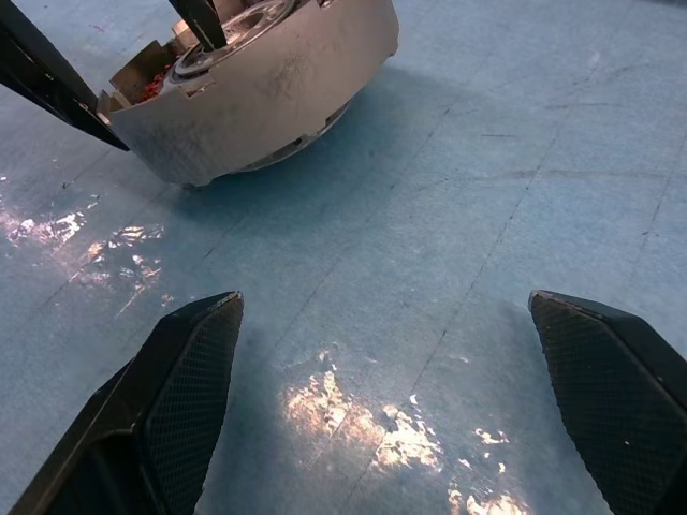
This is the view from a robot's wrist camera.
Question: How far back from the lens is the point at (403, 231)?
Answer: I'd estimate 132 mm.

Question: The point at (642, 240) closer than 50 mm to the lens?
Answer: No.

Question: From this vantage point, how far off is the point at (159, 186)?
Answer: Roughly 156 mm.

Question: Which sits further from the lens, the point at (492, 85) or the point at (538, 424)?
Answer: The point at (492, 85), by depth.

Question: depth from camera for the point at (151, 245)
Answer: Looks like 141 mm.

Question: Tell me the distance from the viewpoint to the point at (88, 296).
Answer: It's about 132 mm away.

